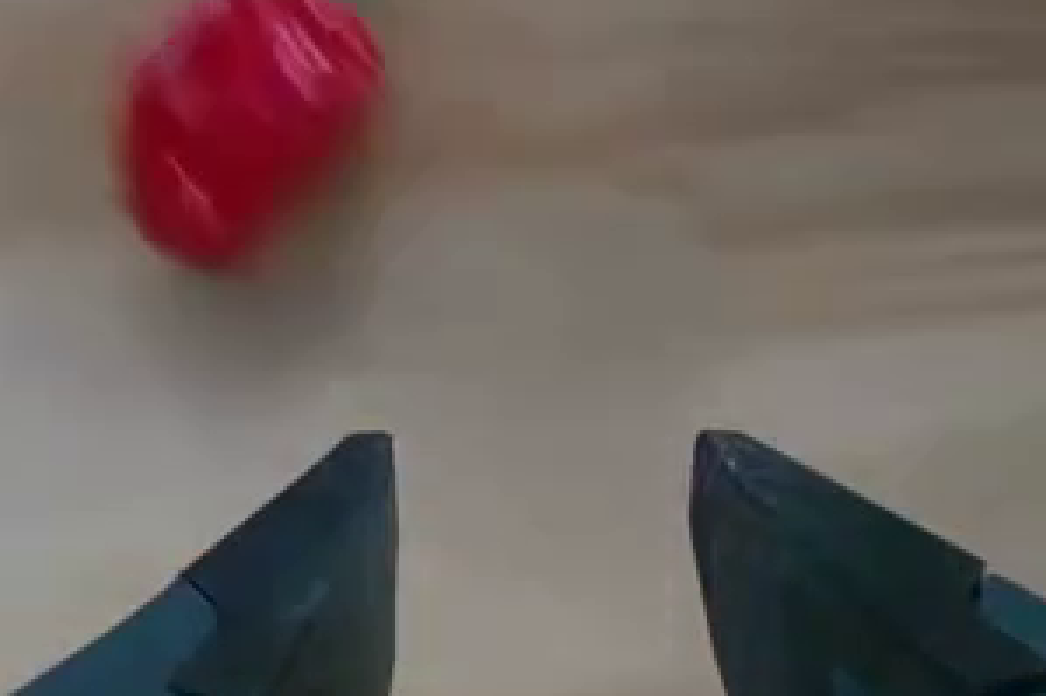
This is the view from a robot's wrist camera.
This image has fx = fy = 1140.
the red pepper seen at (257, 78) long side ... 1.4 inches
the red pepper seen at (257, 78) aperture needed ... 1.0 inches
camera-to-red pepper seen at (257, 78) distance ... 5.1 inches
